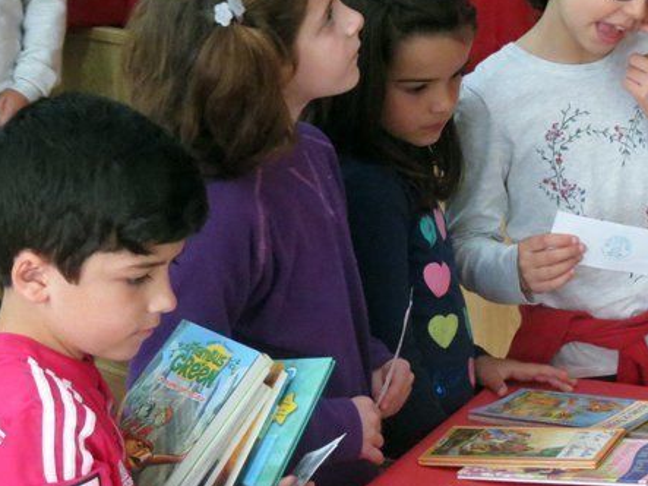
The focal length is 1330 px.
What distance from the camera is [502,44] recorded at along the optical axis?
3.02 m

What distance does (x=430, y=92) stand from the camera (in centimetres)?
182

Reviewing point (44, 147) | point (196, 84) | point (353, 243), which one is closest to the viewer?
point (44, 147)

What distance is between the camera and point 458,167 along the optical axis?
1.97m

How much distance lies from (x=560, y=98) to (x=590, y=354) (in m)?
0.40

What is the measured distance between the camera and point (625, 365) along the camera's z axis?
2035 mm

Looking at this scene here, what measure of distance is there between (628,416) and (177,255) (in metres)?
0.69

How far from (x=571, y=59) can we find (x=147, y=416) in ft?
3.27

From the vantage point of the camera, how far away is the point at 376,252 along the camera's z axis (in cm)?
183

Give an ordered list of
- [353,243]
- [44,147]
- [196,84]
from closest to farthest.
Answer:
[44,147] < [196,84] < [353,243]

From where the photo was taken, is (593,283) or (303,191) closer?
(303,191)

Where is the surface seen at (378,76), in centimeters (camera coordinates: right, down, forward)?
(7, -23, 181)

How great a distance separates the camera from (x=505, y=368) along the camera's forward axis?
1981 millimetres

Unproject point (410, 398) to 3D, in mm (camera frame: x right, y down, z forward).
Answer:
(121, 219, 1872)

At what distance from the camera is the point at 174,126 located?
155cm

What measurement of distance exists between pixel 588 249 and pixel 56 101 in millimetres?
876

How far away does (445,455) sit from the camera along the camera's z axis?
166cm

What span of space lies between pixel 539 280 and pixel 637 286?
0.65 feet

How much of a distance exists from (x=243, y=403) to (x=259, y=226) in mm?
278

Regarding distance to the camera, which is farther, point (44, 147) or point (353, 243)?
point (353, 243)

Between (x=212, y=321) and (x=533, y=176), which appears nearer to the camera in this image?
(x=212, y=321)

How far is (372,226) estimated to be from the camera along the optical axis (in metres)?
1.82

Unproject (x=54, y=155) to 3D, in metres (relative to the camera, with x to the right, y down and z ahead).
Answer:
(-0.25, -0.08, 1.29)
